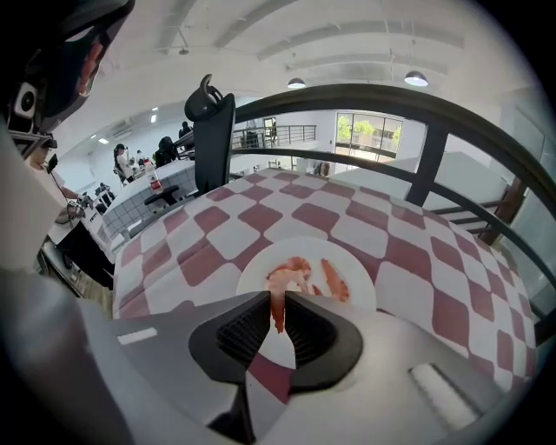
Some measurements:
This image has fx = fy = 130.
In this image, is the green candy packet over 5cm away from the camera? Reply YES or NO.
no green candy packet in view

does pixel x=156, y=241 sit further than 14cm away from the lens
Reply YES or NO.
YES

